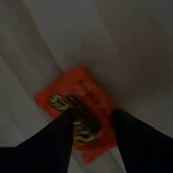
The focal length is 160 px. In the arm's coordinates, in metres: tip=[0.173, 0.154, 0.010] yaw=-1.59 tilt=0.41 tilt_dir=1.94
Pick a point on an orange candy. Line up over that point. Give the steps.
Orange candy: pixel (79, 96)
Spot straight below the gripper: (95, 113)
Offset right in the picture ≈ -0.011 m
Offset up in the picture ≈ 0.012 m
Picture right, in the arm's axes = (cos(yaw), sin(yaw)) = (cos(-1.59), sin(-1.59)) = (-0.019, -1.000)
Picture up, in the arm's axes = (-sin(yaw), cos(yaw)) = (1.000, -0.019)
Move = offset right * picture right + offset up * picture up = -0.011 * (-0.019, -1.000) + 0.012 * (1.000, -0.019) = (0.012, 0.011) m
Goal = tip + move = (0.173, 0.154) + (0.012, 0.011) = (0.185, 0.165) m
Distance to move = sqrt(0.012^2 + 0.011^2) = 0.016 m
Lined up already (within 0.02 m)? 0.016 < 0.02, so yes
